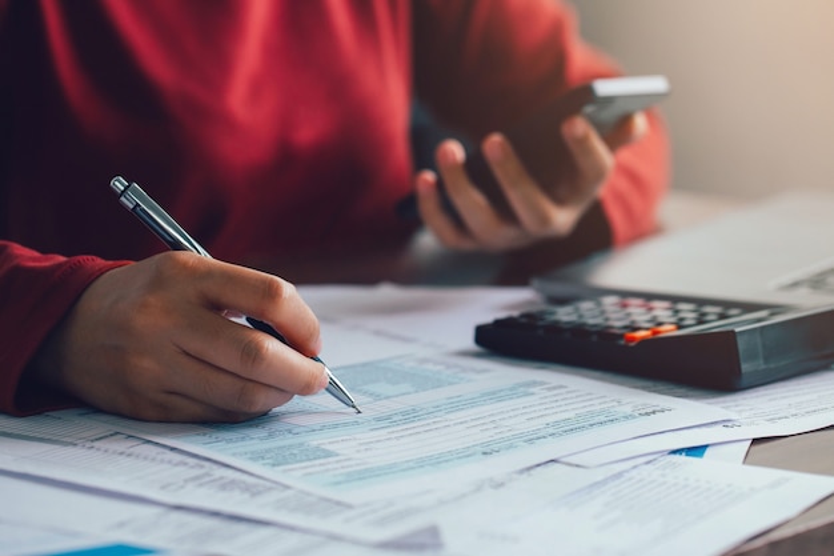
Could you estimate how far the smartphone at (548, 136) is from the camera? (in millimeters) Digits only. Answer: 846
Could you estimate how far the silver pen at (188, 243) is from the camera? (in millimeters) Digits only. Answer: 582
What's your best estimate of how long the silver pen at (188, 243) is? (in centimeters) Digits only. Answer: 12.0
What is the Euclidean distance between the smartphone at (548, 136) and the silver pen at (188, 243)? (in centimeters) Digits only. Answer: 31.0
